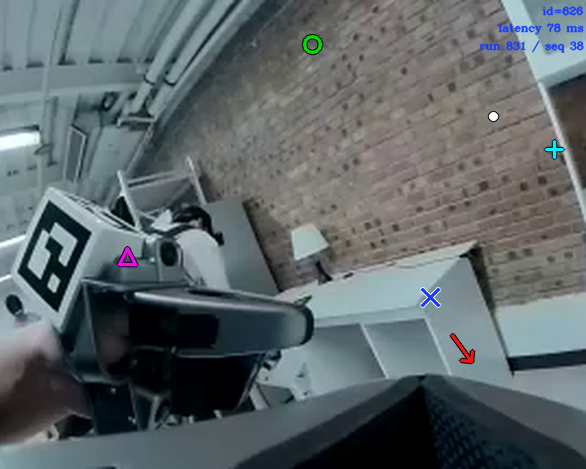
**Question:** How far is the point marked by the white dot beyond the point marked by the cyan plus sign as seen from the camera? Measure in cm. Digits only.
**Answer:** 16

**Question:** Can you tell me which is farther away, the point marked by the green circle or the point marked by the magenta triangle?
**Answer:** point marked by the green circle

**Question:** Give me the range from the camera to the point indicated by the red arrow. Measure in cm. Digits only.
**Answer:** 115

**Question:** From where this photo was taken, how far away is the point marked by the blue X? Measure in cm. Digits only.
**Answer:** 105

